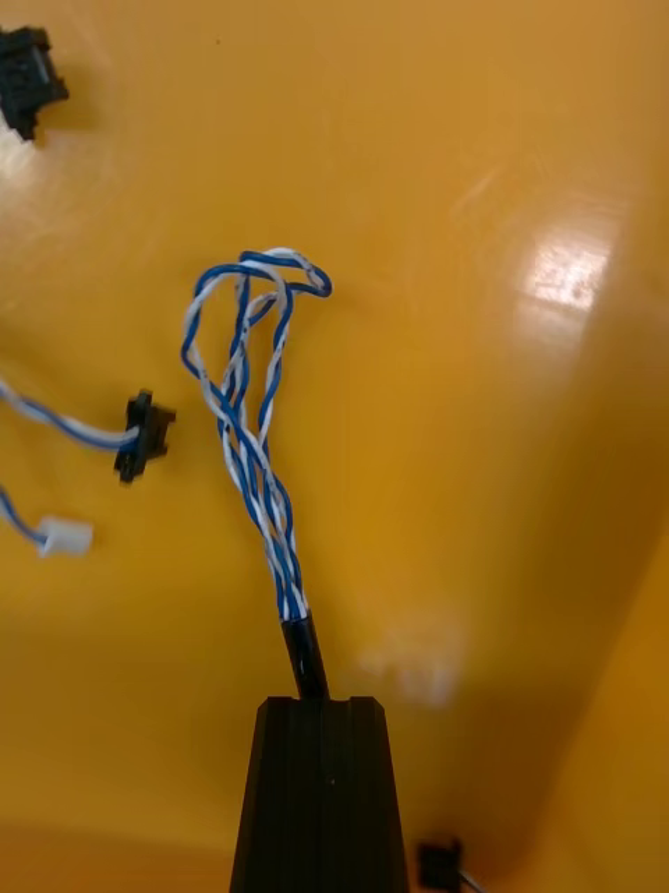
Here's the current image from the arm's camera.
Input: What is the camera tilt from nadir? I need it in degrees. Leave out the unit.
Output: 14
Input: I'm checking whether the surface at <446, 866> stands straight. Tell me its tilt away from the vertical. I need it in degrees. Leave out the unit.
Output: 84
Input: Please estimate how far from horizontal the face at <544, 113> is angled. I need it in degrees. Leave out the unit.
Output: 0
